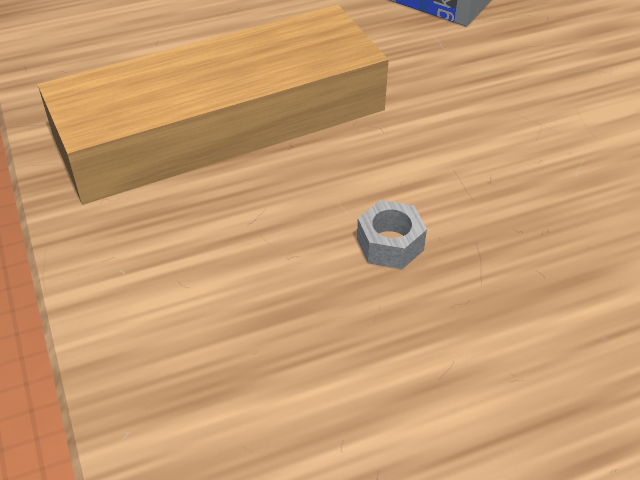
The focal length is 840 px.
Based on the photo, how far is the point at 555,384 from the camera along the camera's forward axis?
199mm

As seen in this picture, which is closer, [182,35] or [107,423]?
[107,423]

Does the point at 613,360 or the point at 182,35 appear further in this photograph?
the point at 182,35

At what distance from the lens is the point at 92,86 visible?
24.5 centimetres

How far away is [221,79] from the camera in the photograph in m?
0.248

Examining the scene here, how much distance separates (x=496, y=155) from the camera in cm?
25.4

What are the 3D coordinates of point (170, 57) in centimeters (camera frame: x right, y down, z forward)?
(-4.5, -5.5, 25.5)

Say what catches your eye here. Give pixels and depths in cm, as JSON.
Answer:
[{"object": "block", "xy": [212, 100], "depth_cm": 24.1}]

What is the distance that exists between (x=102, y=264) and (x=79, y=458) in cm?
5.7

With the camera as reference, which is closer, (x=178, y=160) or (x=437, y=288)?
(x=437, y=288)

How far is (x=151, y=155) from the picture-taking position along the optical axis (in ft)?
0.782

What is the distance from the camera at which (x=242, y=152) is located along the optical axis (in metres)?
0.253

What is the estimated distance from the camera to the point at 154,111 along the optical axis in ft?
0.779

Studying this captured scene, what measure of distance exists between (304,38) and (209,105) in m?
0.043

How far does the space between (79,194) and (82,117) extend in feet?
0.070

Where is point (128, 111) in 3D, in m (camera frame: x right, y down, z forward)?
(-0.054, -0.036, 0.237)

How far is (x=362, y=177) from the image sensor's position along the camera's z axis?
9.75 inches

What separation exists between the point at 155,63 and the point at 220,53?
0.065ft
